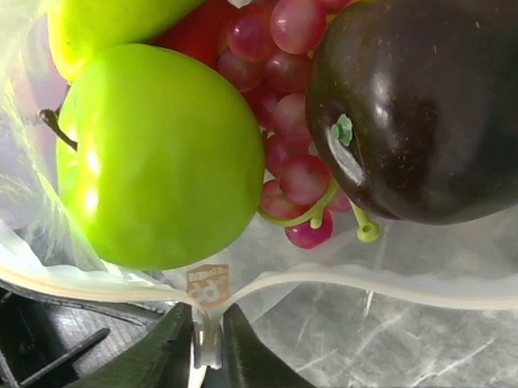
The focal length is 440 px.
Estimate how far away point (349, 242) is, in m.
0.22
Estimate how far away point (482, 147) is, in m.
0.10
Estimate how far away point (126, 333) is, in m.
0.19
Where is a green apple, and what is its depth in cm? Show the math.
Position in the image: (162, 169)
Edge pixels: (160, 48), (160, 269)
Size in pixels = 269 - 48 = 221 px
Physical size ≈ 7.5 cm
Depth = focal length × physical size / size in pixels = 440 × 7.5 / 221 = 14.9 cm
